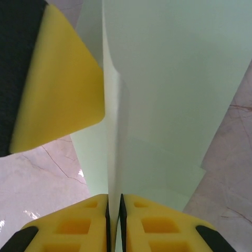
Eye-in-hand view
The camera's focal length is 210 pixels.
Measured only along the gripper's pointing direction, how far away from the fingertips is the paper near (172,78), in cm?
approximately 3.1 cm
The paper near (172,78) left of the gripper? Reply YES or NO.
NO
